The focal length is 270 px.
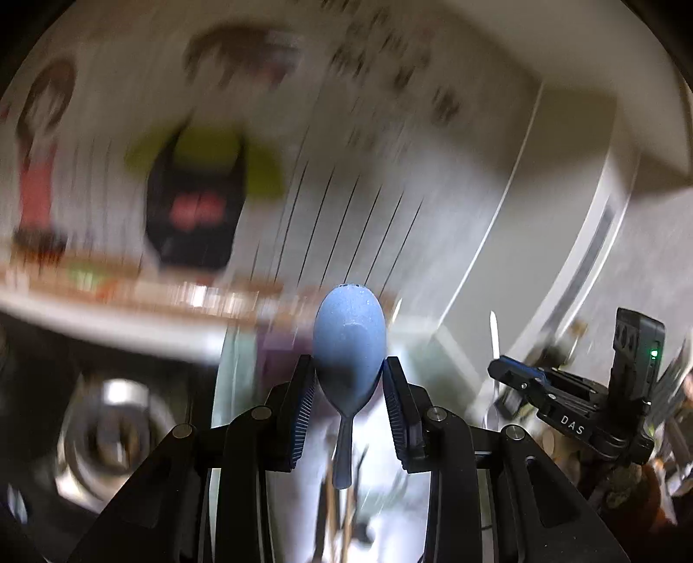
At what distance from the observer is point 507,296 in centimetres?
44.0

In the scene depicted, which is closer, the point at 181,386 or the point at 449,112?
the point at 181,386

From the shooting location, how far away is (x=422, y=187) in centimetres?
41.1

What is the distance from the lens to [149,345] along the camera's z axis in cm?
34.7

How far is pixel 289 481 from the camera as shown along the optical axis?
0.893 feet

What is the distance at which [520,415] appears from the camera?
1.446 ft

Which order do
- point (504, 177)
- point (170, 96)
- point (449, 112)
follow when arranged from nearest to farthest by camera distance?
point (170, 96) → point (449, 112) → point (504, 177)

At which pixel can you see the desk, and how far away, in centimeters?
(390, 467), 33.0 centimeters

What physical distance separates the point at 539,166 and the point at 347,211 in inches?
15.25

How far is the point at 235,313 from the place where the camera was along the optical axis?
17.63 inches

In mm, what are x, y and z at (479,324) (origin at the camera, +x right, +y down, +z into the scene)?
(270, 64, 498)

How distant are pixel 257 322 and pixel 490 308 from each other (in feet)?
1.47

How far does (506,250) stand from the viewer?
0.45 meters

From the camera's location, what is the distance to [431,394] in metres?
0.49

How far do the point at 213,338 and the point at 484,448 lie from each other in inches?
17.97

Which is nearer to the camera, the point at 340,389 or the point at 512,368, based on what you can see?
the point at 340,389

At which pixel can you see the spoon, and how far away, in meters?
(349, 338), 0.103 meters

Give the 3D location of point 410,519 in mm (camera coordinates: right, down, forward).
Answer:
(86, 310, 260)

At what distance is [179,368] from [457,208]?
54.9 centimetres
